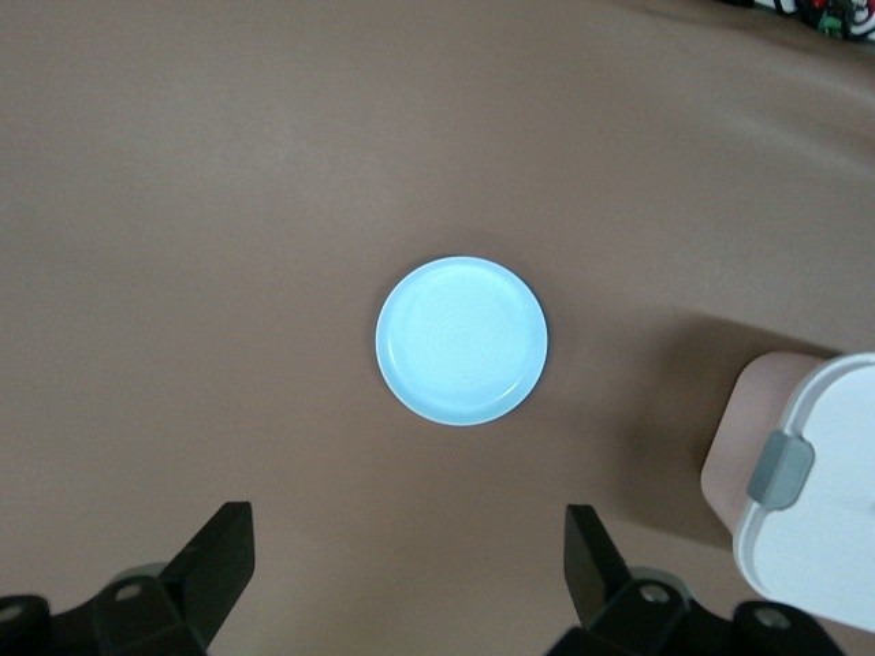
Question: my fingertips and the blue plate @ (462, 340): how far apart? [inches]
Answer: 16.9 in

